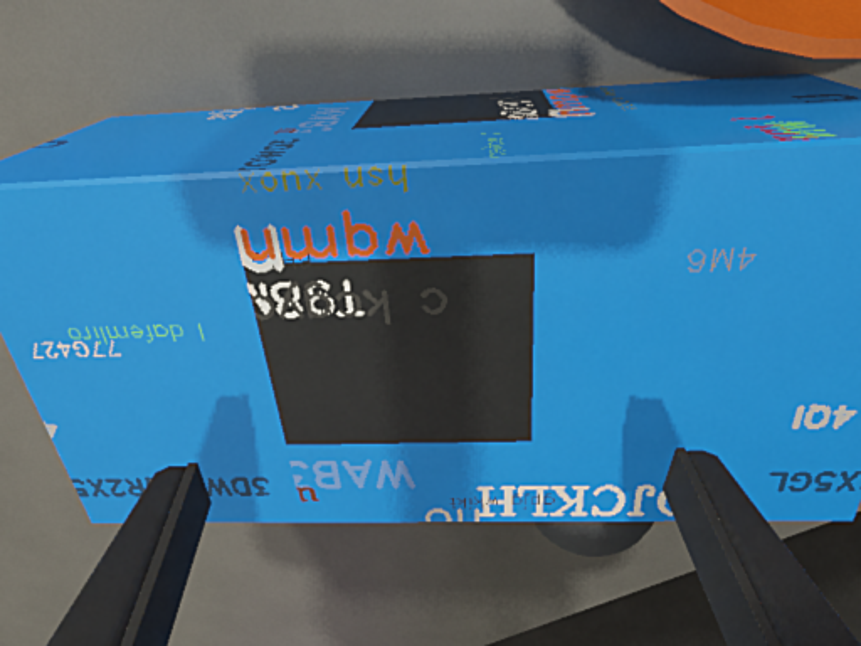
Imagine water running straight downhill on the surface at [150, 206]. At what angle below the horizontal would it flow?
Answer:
Approximately 0 degrees.
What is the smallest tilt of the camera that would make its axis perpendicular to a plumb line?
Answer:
Approximately 60 degrees.
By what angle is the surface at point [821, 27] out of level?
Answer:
Approximately 73 degrees.
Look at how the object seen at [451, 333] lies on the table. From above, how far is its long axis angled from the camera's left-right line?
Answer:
Approximately 4 degrees.
